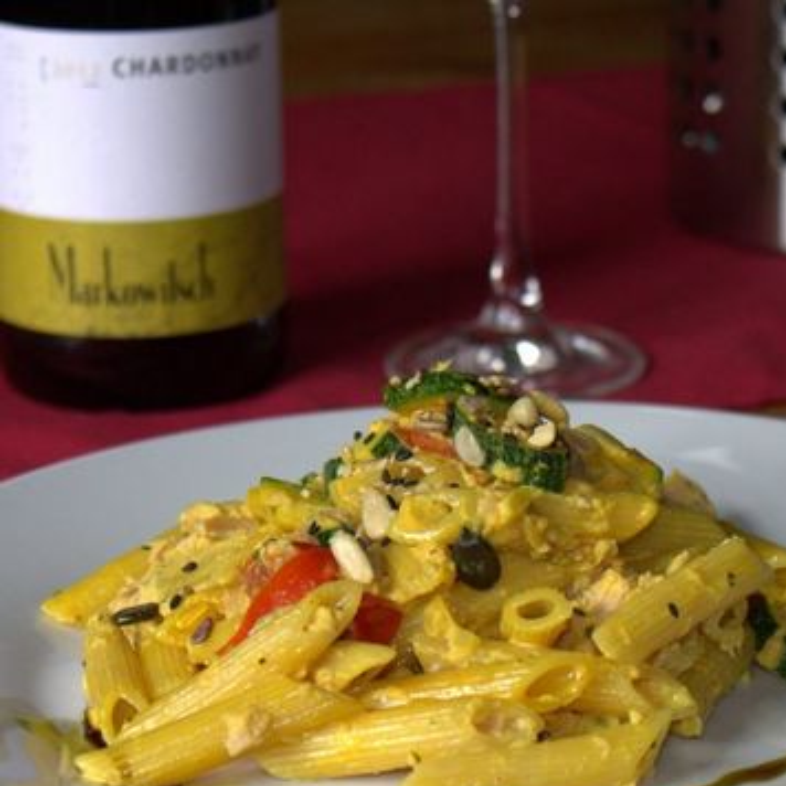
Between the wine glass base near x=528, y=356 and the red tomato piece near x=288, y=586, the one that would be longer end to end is the wine glass base.
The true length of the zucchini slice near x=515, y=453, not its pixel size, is 1 inch.
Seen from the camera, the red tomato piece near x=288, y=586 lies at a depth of 37 inches.
